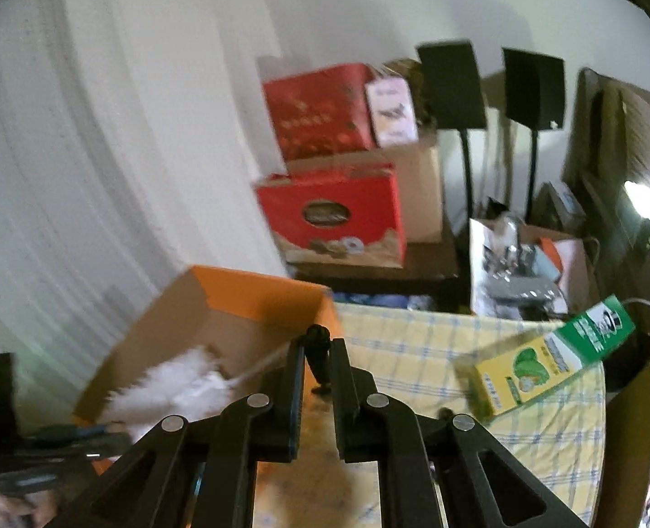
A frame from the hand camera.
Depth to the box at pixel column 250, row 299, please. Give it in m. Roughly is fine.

0.36 meters.

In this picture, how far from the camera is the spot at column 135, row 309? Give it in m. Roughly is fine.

0.45 meters.

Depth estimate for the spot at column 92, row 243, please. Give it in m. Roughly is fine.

0.35 meters.

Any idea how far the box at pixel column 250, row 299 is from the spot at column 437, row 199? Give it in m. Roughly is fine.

0.49 meters.

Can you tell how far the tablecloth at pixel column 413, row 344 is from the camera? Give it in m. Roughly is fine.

0.31 meters.

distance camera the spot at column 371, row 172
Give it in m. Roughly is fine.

0.56 meters.

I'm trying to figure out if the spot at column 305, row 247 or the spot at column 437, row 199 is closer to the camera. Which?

The spot at column 437, row 199.

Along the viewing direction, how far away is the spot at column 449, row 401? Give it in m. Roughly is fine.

0.24 meters.

